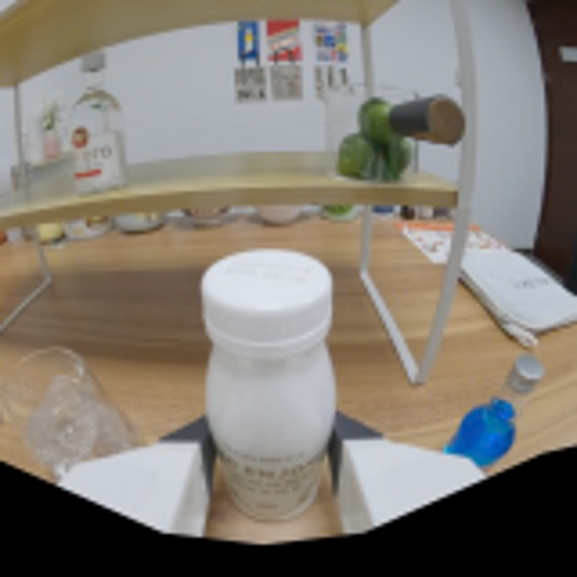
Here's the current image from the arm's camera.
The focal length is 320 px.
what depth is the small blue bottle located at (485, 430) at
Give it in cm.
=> Approximately 13.0cm.
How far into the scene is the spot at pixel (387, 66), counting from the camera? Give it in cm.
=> It's about 157.4cm away.
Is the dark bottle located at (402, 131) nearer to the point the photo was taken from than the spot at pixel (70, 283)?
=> yes
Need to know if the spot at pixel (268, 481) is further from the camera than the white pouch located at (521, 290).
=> no
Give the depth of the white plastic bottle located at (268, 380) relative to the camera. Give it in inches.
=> 3.5in, roughly.
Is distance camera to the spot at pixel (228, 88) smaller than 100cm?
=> no
